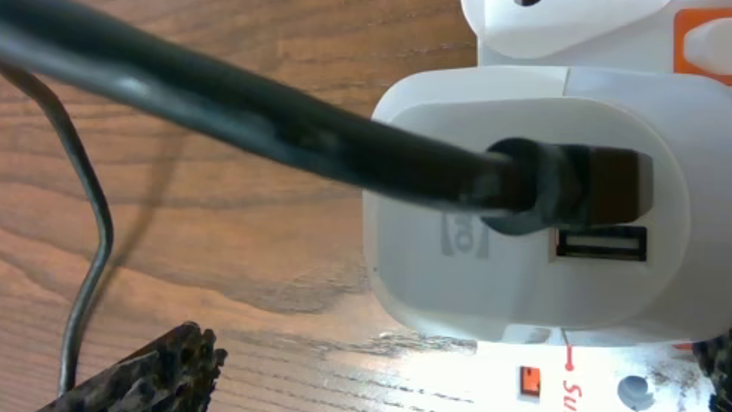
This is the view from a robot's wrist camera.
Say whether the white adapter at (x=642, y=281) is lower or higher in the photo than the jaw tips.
The white adapter at (x=642, y=281) is higher in the photo.

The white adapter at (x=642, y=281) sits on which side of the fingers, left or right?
Right for the white adapter at (x=642, y=281).

